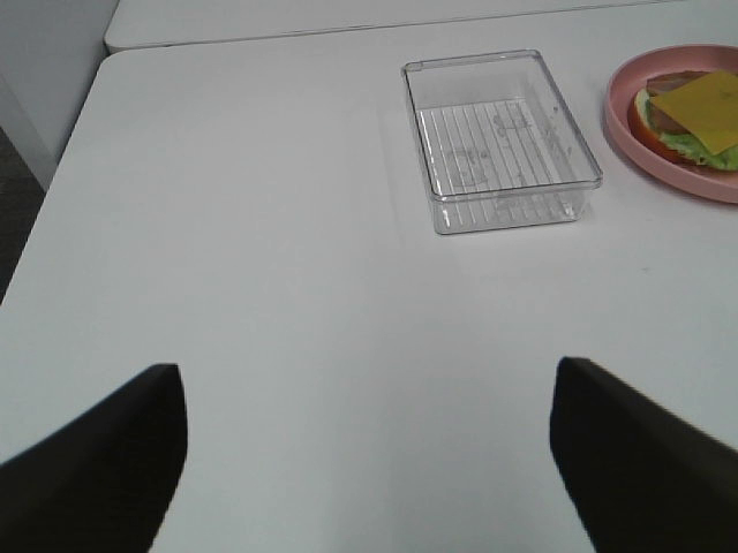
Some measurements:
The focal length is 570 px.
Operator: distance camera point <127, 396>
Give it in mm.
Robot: about 99 mm
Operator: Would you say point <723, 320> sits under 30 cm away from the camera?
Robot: no
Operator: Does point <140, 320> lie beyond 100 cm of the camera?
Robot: no
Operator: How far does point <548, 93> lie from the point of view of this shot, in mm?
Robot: about 525 mm
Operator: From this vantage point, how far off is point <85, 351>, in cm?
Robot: about 41.8 cm
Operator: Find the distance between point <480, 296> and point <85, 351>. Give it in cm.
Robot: about 29.3 cm
